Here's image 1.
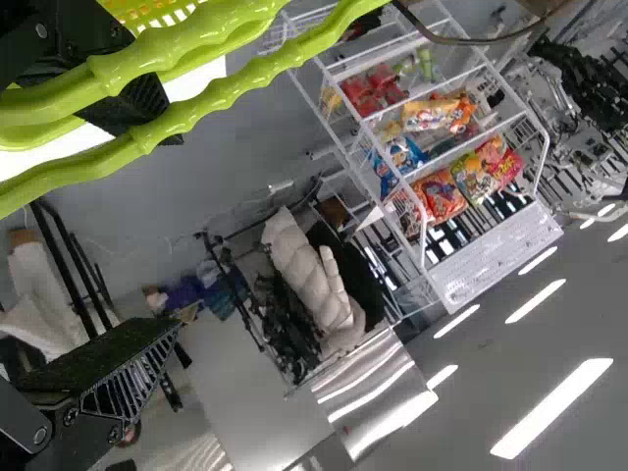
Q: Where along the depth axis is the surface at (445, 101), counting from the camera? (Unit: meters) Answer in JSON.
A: {"value_m": 1.59}
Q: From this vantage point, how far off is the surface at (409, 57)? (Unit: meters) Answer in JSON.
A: {"value_m": 1.79}
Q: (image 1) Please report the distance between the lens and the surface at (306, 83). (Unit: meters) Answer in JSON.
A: {"value_m": 2.23}
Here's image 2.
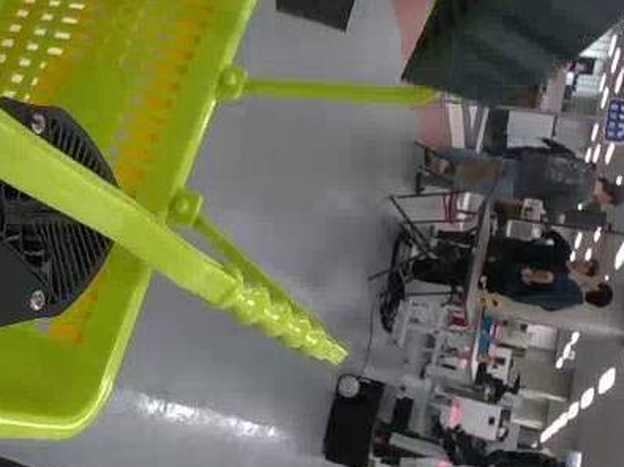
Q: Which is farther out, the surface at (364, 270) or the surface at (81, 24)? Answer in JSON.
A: {"value": "surface at (364, 270)"}
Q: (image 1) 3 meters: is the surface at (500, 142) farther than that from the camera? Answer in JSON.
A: {"value": false}
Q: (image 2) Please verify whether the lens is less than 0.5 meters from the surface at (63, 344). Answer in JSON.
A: {"value": true}
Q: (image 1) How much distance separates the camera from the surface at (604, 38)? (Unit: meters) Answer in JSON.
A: {"value_m": 5.19}
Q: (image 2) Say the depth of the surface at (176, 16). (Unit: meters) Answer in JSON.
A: {"value_m": 0.39}
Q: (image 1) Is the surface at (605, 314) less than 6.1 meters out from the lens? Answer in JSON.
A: {"value": true}
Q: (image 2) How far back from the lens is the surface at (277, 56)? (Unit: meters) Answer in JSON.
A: {"value_m": 2.69}
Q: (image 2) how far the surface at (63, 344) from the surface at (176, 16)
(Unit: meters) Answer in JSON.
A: {"value_m": 0.21}
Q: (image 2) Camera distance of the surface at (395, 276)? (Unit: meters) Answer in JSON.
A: {"value_m": 5.18}
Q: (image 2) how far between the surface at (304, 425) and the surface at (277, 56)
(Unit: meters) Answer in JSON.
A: {"value_m": 2.21}
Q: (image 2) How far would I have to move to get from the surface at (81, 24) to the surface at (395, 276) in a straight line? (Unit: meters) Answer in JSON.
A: {"value_m": 4.88}
